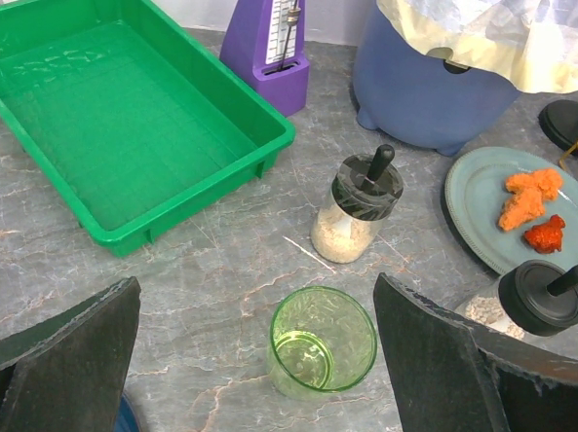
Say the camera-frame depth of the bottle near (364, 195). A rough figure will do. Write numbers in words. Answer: three hundred seventy-two millimetres
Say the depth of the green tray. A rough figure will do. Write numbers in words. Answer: five hundred fourteen millimetres
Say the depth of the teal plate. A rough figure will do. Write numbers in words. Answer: five hundred forty-eight millimetres
